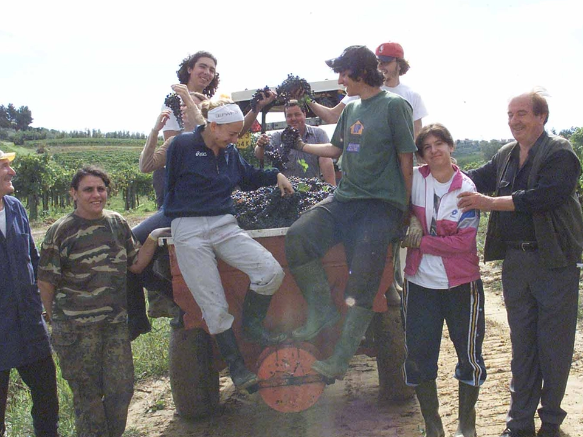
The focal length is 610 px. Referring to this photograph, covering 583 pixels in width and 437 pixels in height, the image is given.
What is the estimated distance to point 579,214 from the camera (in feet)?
11.3

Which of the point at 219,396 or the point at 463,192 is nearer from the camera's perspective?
the point at 463,192

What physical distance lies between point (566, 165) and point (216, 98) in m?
2.03

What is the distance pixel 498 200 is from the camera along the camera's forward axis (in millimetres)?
3385

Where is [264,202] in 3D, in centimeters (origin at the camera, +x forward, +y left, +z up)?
(374, 16, 10)

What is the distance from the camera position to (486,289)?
8.47 meters

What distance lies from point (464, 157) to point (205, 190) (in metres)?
49.6

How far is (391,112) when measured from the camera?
3366mm

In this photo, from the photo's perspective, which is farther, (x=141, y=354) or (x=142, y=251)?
(x=141, y=354)

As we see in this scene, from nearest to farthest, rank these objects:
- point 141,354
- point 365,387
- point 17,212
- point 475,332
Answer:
point 475,332 < point 17,212 < point 365,387 < point 141,354

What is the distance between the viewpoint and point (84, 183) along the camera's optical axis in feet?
12.0

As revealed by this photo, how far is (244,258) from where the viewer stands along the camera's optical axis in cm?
339

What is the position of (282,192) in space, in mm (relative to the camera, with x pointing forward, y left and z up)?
(3696, 54, 154)

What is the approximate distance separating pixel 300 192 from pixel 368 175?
57 cm

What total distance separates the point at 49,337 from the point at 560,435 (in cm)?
320

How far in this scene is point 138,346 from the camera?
6.13m

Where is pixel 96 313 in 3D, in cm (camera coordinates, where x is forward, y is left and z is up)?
(364, 113, -56)

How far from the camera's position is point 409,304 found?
345 centimetres

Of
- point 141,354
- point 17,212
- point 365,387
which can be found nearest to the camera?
point 17,212

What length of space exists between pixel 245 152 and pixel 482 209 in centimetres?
247

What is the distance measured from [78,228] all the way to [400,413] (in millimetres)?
2408

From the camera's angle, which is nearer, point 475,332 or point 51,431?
point 475,332

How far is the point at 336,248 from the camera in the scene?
351 cm
